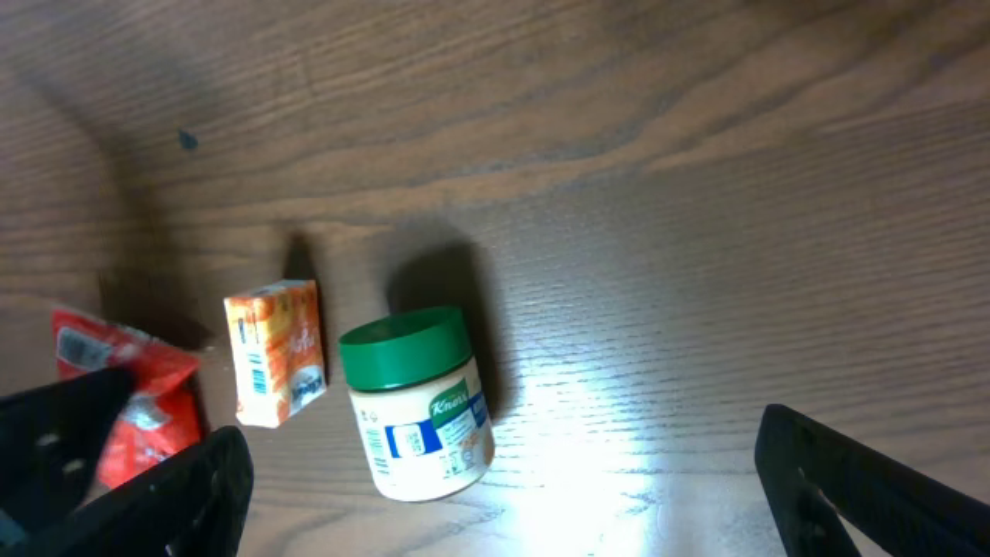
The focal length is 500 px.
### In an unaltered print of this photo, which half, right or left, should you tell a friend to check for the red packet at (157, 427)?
Left

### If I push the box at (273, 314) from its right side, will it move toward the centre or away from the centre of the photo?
Away from the centre

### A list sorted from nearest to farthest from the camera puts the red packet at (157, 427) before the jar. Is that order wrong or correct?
Wrong

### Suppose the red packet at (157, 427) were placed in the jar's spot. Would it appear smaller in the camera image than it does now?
No

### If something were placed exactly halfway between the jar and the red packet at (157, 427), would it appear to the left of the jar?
Yes

